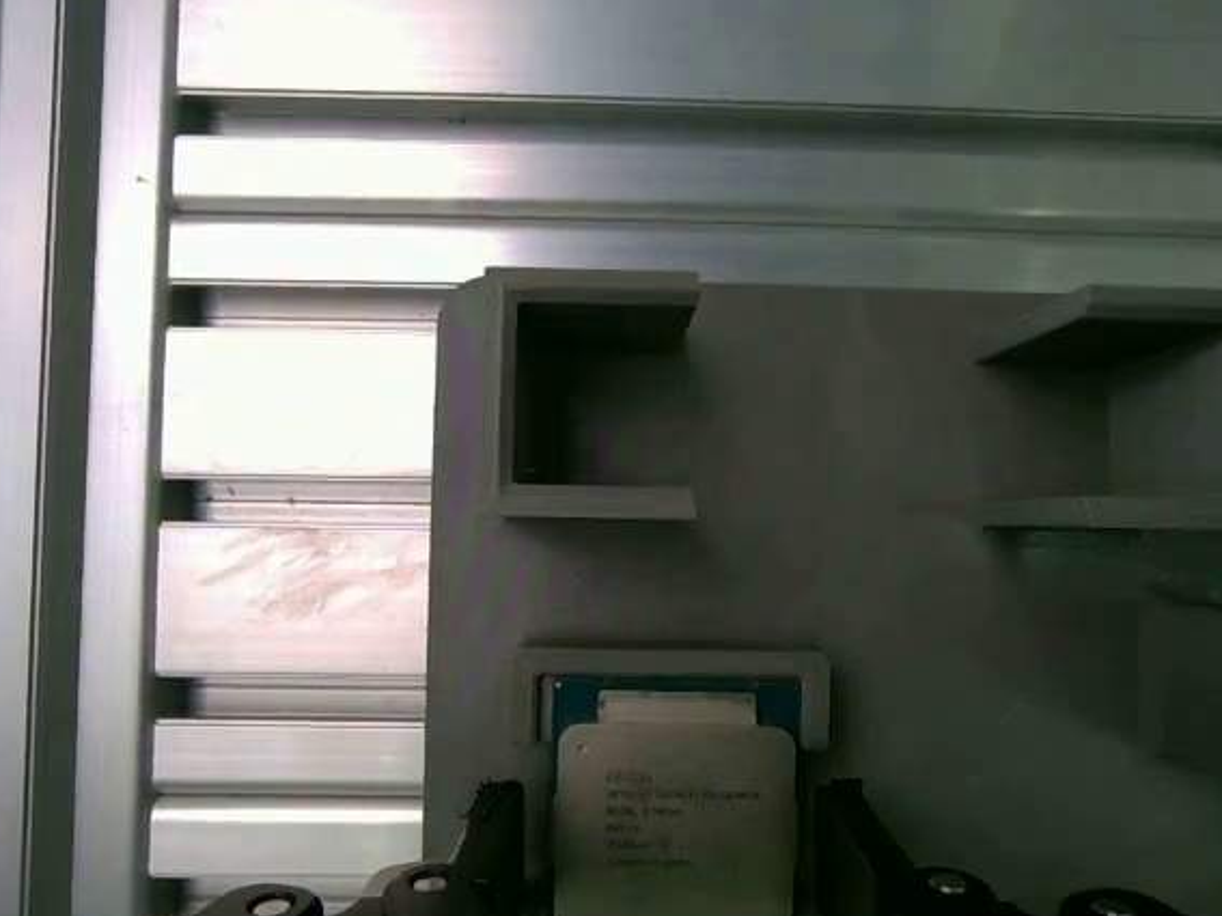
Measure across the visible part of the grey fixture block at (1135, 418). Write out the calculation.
Real span: about 3.8 cm
Edge pixels: (1135, 287), (1135, 529)
Span in pixels = 529 - 287 = 242 px
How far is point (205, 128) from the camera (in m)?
0.18
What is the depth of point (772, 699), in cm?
15.6
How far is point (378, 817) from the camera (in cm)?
17.0
